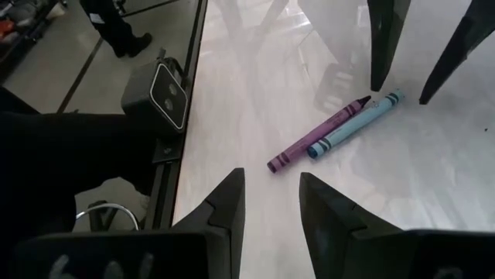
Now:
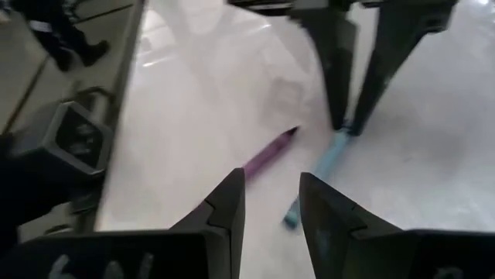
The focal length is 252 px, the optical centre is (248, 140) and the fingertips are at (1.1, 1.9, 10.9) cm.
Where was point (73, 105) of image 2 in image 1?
[165, 67]
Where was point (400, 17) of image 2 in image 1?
out of view
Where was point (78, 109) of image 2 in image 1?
[168, 72]
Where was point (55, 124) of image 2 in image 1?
[155, 80]
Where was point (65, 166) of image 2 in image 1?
[160, 117]
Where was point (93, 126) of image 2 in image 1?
[179, 88]
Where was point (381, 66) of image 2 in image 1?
[471, 33]
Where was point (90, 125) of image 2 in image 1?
[176, 87]
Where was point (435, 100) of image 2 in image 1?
out of view
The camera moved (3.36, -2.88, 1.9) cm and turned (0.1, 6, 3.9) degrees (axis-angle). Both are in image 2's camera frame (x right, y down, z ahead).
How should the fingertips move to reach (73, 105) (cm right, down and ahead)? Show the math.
In image 1: (165, 67)
Lens distortion: small
With the camera's turn undone = (165, 67) rotated by (-0.1, -6, -3.9) degrees = (130, 71)
Disparity in x = 130 - 73 = 57 px
Pixels from centre = 130 - 248 = -118 px
Depth = (focal length * move right - pixels from centre * move ahead) / disparity = (252 * 3.36 - (-118) * 1.9) / 57 = (846.72 - (-224.2)) / 57 = 1070.92 / 57 = 18.8 cm
Right of the camera ~ -13.2 cm
Down from the camera ~ -2.7 cm
Offset = (right, down, depth) - fingertips = (-13.2, -2.7, 18.8) - (1.1, 1.9, 10.9) = (-14.3, -4.6, 7.9) cm
Between the fingers? no
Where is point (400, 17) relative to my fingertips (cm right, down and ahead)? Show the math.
In image 1: out of view, so can't triangulate
Depth ~ 12.7 cm
Right of the camera ~ 7.8 cm
Down from the camera ~ -6.3 cm
Offset = (right, down, depth) - fingertips = (7.8, -6.3, 12.7) - (1.1, 1.9, 10.9) = (6.7, -8.2, 1.8) cm
Between the fingers? no
